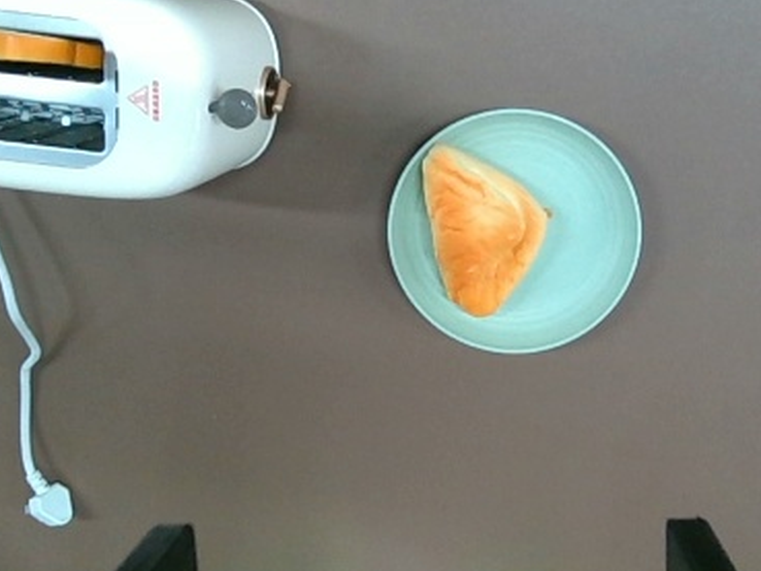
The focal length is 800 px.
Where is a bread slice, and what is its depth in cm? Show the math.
Location: (487, 223)
Edge pixels: (425, 202), (526, 269)
Span in pixels = sqrt((526 - 425)**2 + (269 - 202)**2) = 121 px
Real span ~ 9.5 cm
Distance from the camera = focal length * real span / span in pixels = 800 * 9.5 / 121 = 62.8 cm
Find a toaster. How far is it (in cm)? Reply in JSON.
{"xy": [180, 106], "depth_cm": 47.1}
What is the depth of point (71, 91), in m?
0.48
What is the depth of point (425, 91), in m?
0.62
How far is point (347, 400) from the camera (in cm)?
69.2
